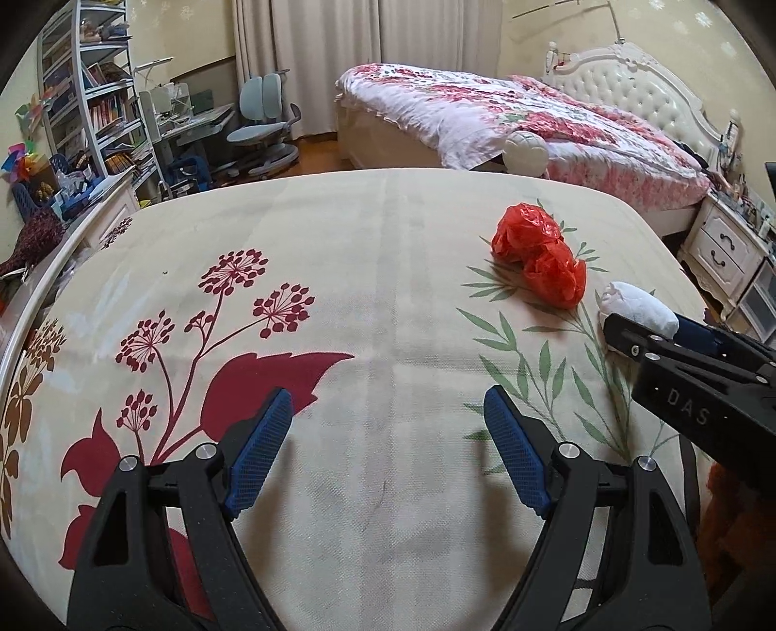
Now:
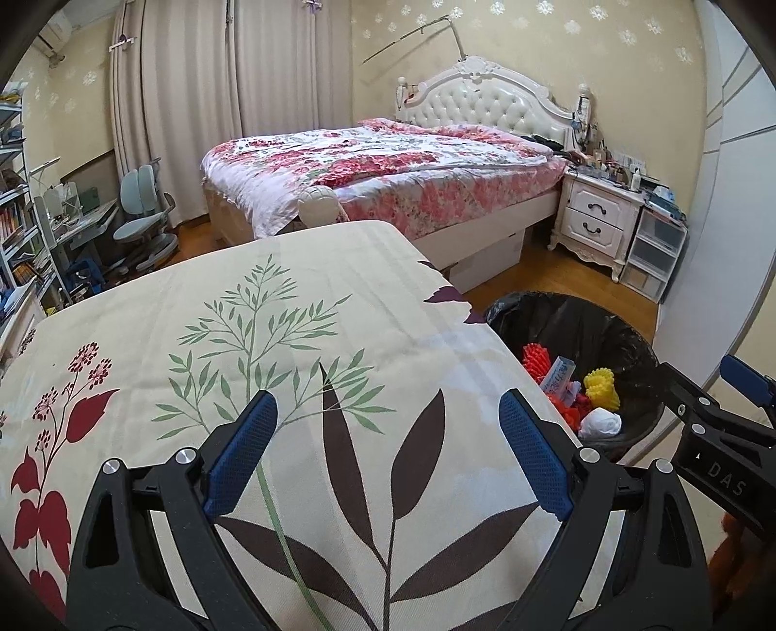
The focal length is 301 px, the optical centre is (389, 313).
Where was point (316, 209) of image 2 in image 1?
[529, 158]
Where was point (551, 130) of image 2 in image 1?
[698, 144]
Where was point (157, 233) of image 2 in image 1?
[275, 142]
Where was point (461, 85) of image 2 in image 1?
[616, 68]
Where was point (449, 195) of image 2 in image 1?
[624, 184]
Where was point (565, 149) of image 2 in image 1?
[709, 169]
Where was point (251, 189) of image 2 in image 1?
[427, 113]
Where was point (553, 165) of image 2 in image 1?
[699, 182]
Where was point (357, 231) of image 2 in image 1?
[610, 204]
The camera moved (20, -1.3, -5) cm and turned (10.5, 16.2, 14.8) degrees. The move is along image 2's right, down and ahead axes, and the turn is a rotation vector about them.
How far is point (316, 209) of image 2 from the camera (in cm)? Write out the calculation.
Match in image 1: (529, 158)
Lens distortion: too large to triangulate
Estimated depth ≈ 60.7 cm
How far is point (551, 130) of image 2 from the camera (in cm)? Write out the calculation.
Match in image 1: (698, 144)
Lens distortion: too large to triangulate
Estimated depth ≈ 165.4 cm
